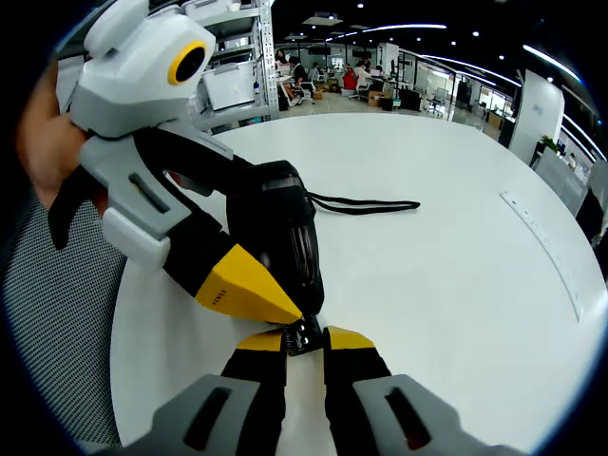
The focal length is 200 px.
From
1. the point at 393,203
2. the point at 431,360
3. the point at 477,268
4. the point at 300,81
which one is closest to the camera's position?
the point at 431,360

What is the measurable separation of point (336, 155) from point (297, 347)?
0.270 metres

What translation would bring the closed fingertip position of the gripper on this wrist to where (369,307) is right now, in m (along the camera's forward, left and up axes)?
(0.006, -0.040, 0.010)

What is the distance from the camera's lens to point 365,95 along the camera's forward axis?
3454 mm

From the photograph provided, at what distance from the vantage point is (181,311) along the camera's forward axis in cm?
13.2

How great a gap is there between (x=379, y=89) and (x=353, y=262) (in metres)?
4.709

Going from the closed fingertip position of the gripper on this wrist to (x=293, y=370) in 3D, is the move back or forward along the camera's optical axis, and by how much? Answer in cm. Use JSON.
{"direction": "back", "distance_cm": 2.1}

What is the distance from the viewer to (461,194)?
22.1cm

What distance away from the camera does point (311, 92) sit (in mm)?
3458

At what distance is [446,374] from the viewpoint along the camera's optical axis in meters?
0.088

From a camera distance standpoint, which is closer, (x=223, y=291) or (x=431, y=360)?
(x=223, y=291)

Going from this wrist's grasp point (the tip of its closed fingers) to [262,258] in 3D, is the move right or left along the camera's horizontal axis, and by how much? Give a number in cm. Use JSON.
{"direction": "left", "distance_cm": 2.5}

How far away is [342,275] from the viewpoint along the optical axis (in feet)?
0.495

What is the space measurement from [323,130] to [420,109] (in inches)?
191.81

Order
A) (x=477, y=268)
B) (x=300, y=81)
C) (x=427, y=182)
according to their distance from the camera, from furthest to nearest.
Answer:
(x=300, y=81) → (x=427, y=182) → (x=477, y=268)

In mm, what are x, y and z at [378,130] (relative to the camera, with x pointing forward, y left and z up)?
(386, -159, 234)

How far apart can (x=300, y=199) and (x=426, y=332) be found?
124 millimetres

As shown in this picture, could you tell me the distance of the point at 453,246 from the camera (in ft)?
0.532

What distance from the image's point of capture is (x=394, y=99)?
10.440 ft

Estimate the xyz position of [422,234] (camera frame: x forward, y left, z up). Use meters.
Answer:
(0.176, -0.113, 0.001)

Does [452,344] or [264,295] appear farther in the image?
[452,344]

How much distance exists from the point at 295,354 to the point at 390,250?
4.53 inches

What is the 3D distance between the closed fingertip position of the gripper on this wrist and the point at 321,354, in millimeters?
21

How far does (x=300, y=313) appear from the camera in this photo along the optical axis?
0.095 m

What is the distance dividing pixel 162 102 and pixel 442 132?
63.5 centimetres

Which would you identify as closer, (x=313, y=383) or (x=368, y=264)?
(x=313, y=383)

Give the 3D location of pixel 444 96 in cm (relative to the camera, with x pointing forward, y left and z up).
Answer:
(337.2, -357.4, 363.0)
